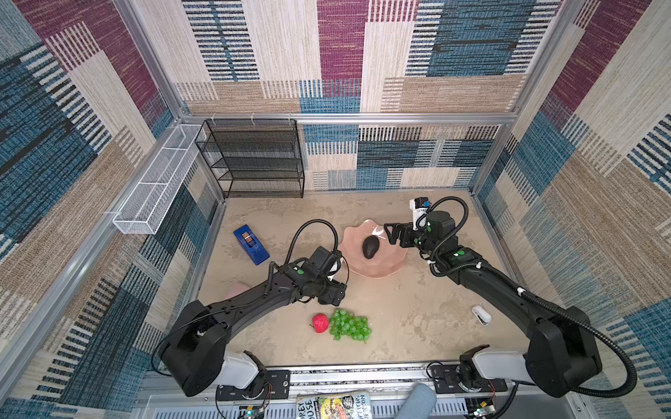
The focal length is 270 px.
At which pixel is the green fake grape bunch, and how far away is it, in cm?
(343, 322), 81.2 cm
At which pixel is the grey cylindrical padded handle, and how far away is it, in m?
(421, 396), 0.705 m
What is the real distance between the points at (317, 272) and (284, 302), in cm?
11.5
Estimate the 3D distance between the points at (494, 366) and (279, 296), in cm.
50.1
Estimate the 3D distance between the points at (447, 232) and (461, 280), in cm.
11.6
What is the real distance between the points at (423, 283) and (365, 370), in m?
0.354
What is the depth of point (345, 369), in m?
0.785
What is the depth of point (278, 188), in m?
1.252
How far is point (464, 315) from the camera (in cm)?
87.8
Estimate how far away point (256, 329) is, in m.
0.852
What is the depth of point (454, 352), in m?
0.807
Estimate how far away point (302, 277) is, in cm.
60.6
